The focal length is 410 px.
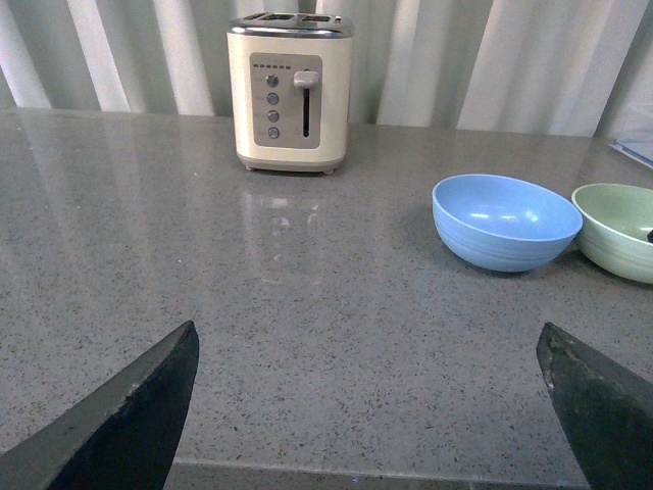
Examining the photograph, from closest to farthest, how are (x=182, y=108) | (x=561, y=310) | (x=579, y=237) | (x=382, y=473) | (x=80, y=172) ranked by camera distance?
1. (x=382, y=473)
2. (x=561, y=310)
3. (x=579, y=237)
4. (x=80, y=172)
5. (x=182, y=108)

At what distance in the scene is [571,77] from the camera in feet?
2.406

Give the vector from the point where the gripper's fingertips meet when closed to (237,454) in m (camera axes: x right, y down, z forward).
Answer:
(-0.059, 0.093, 0.125)

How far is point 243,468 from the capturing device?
22.2cm

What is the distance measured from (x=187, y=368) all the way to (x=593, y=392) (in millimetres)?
87

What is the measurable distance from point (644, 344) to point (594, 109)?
0.613 meters

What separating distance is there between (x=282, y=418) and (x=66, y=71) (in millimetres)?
849

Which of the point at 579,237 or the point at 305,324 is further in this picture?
the point at 579,237

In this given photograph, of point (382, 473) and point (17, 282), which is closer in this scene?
point (382, 473)

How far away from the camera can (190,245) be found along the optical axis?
1.326 feet

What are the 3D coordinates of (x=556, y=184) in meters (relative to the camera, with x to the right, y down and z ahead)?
(0.333, -0.096, 0.584)

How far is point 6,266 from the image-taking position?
36.4cm

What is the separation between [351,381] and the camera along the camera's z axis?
272mm

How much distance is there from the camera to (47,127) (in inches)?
28.02

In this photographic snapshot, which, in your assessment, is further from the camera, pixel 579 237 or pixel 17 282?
pixel 579 237

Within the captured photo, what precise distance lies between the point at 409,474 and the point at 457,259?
227 mm

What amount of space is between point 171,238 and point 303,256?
0.138 metres

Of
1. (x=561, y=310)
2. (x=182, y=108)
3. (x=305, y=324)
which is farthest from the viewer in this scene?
(x=182, y=108)

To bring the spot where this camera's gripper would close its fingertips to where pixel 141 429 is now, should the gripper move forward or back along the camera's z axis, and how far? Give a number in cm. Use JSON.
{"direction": "back", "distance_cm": 2.7}

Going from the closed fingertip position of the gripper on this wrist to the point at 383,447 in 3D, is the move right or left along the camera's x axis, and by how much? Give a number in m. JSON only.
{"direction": "right", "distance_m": 0.024}

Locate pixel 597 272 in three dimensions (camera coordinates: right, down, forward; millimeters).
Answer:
(263, 20, 391)

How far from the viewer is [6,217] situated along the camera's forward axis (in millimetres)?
439

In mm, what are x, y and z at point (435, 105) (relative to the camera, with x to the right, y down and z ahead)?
(209, -279, 778)

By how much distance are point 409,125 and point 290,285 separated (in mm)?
547

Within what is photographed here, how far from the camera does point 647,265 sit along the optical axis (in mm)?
344

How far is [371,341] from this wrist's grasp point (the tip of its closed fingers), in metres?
0.208

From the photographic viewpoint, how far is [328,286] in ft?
1.174
